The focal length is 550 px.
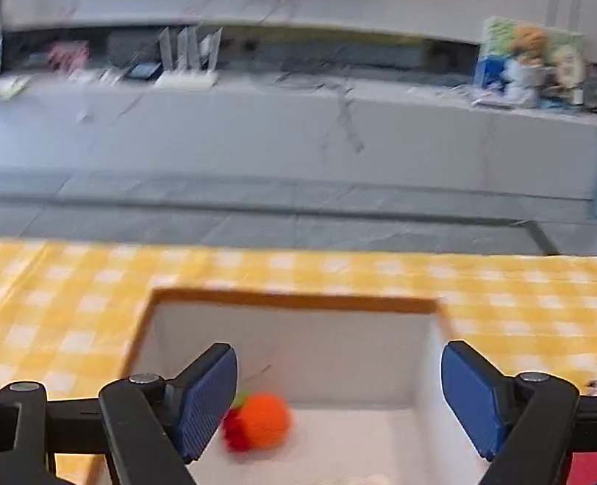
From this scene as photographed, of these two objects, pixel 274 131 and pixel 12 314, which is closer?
pixel 12 314

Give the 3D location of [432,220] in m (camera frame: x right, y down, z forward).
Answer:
(0.388, -0.064, 1.568)

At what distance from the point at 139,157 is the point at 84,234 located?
38.8cm

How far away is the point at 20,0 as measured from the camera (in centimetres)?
165.1

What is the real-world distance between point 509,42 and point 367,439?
169.2 centimetres

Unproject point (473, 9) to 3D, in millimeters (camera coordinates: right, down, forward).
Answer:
(584, -793, 1688)

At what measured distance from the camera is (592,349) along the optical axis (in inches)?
19.37

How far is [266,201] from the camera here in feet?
5.279

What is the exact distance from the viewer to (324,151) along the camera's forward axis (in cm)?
168.5

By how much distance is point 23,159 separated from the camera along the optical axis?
169.0 cm

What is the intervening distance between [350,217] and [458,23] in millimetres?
799

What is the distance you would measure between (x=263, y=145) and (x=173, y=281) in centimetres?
115.8

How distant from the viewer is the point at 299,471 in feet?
1.197

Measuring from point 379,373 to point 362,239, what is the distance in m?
1.060

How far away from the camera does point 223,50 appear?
5.796ft

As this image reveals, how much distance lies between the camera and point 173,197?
161.5 cm

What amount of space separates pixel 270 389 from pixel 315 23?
1556mm

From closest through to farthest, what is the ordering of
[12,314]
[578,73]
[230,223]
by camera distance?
[12,314] < [230,223] < [578,73]

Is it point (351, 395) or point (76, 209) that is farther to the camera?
point (76, 209)

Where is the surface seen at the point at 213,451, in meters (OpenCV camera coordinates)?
(-0.063, 0.151, 0.378)

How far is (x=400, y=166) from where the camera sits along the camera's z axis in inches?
67.33

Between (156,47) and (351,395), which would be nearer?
(351,395)

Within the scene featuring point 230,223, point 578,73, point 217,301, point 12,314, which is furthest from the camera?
point 578,73
